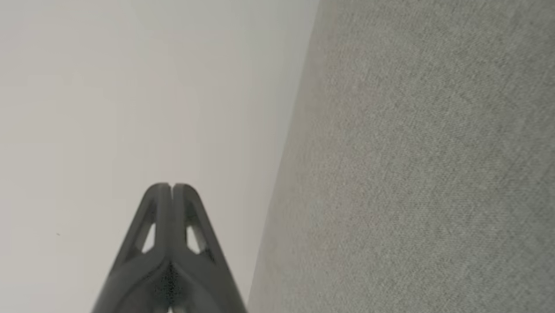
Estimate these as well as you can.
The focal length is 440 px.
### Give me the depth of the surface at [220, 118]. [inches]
23.5 in

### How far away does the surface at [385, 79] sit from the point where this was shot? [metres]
0.250 m

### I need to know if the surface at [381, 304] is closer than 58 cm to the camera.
yep

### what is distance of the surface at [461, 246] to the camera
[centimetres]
20.0 cm

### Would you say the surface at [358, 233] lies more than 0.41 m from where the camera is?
nope

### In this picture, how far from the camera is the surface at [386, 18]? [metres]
0.249 m

